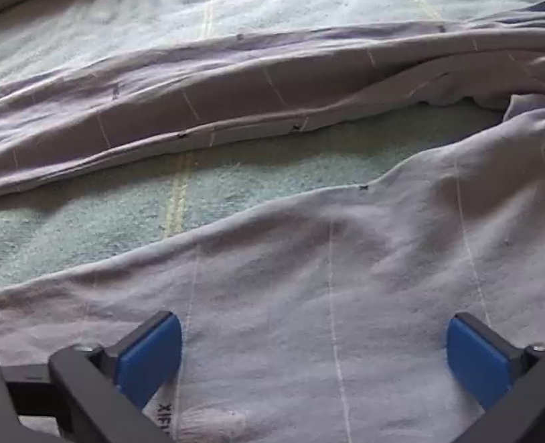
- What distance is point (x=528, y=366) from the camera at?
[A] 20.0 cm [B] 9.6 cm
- B
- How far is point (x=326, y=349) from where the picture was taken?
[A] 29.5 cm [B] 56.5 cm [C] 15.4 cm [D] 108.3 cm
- C
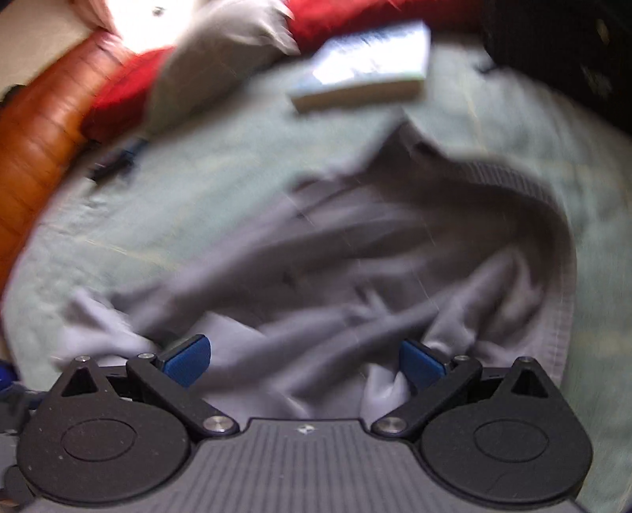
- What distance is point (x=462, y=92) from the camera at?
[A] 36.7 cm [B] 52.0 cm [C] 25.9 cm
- C
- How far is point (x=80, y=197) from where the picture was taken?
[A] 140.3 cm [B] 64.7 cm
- B
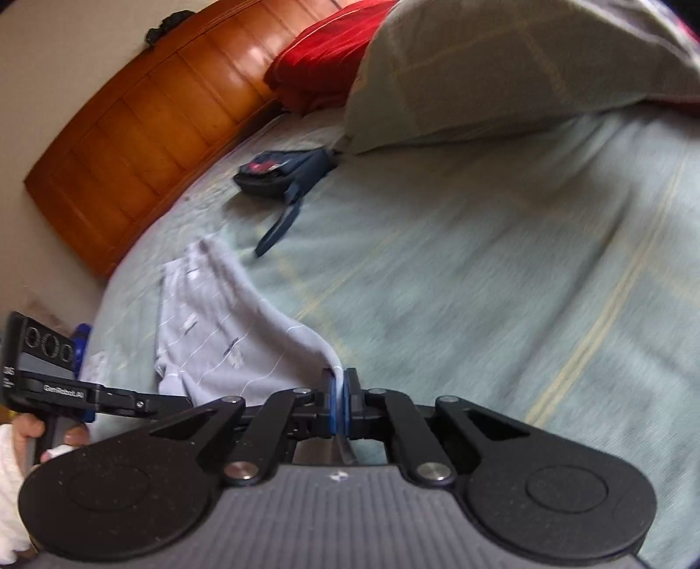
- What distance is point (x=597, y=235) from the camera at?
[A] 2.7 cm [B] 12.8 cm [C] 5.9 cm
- B
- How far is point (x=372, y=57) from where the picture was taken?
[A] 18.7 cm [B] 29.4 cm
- B
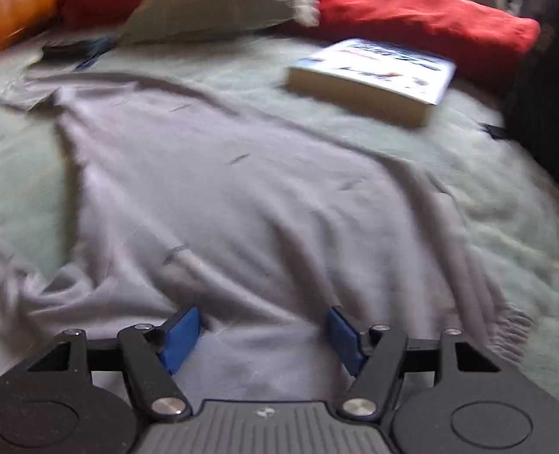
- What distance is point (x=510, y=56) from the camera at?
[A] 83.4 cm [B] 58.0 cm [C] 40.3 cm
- C
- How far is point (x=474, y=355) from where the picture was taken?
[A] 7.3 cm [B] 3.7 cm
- A
